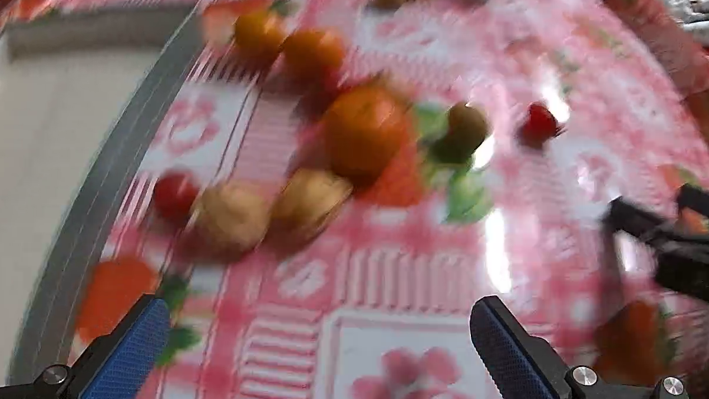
Between the smaller orange fruit seen at column 313, row 55 and the small red tomato seen at column 175, row 190, what's the distance?
Answer: 10.4 centimetres
The smaller orange fruit seen at column 313, row 55 — how wide is it in reality?
Answer: 3.4 centimetres
From this vantage point, how far off is the small red tomato seen at column 175, row 190?
Answer: 14.6 centimetres
